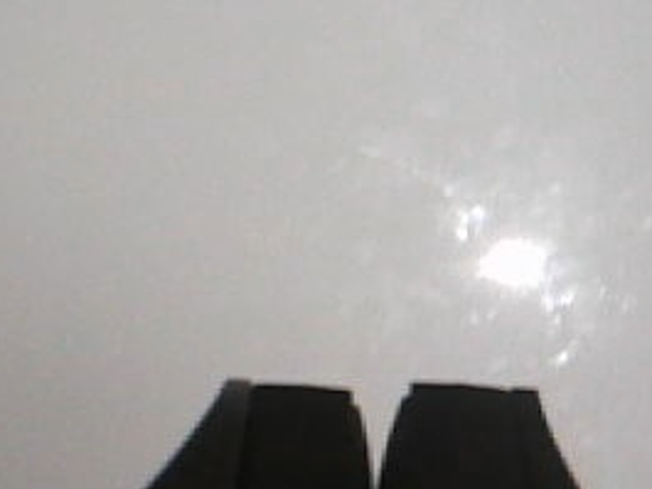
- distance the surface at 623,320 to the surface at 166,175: 244 mm.
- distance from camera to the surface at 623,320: 529 mm.
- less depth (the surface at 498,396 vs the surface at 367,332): The surface at 498,396.
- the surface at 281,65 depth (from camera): 638 mm.
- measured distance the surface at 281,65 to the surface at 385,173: 91 mm.
